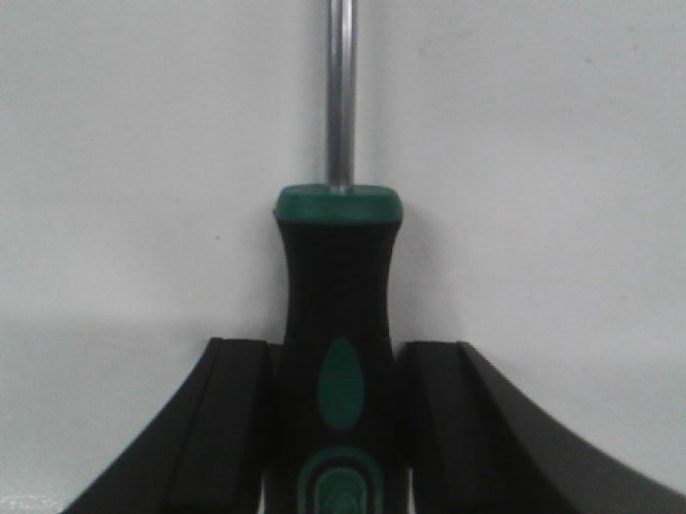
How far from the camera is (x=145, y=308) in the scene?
4.72 inches

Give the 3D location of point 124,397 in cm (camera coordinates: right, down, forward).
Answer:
(-5.0, 3.6, 12.2)

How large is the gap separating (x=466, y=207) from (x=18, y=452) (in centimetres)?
11.7

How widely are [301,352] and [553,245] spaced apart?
0.200ft

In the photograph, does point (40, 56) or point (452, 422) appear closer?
point (452, 422)

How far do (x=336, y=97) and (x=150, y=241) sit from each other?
0.051 meters

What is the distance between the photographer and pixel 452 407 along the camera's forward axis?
0.293 ft

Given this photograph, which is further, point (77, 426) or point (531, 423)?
point (77, 426)

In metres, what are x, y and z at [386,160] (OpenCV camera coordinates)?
(0.010, -0.017, 0.114)

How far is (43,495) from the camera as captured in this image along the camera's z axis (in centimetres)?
12.5

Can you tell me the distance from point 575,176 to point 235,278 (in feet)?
0.254

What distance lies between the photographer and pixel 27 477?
125mm

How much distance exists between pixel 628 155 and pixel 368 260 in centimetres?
6.3

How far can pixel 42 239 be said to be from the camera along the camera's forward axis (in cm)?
11.8

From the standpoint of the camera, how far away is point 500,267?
118 millimetres

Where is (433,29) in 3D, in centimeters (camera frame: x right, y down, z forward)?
(1.9, -4.3, 11.0)

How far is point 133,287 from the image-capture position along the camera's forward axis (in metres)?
0.119

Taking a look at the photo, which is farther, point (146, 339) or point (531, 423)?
point (146, 339)

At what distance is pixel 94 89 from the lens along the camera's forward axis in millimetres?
113

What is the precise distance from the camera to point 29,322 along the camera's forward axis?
12.0 cm

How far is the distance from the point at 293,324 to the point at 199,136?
0.047 meters
